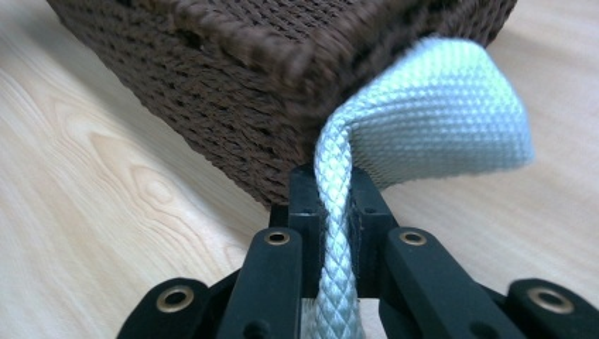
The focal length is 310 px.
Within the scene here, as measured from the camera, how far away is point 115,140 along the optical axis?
0.24 m

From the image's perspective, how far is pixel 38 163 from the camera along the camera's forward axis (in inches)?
9.18

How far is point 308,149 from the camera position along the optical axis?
102 mm

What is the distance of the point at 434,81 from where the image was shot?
9.5 centimetres

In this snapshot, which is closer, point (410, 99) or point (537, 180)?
point (410, 99)

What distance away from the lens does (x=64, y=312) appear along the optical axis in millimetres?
171

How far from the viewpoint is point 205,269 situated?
177 millimetres

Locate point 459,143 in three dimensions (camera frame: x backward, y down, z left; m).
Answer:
(-0.103, -0.009, -0.054)

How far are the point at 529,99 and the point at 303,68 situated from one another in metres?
0.21

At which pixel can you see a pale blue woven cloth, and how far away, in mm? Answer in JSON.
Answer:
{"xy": [430, 112], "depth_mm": 96}

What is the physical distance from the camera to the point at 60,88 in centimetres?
27.9

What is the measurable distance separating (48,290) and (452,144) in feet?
0.75

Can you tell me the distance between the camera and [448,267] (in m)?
0.06

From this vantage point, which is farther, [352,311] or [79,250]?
[79,250]

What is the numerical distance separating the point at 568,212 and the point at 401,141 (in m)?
0.14

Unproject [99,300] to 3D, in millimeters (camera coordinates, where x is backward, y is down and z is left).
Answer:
(-173, 74, 113)

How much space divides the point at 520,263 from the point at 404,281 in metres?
0.14

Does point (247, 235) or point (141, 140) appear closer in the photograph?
point (247, 235)
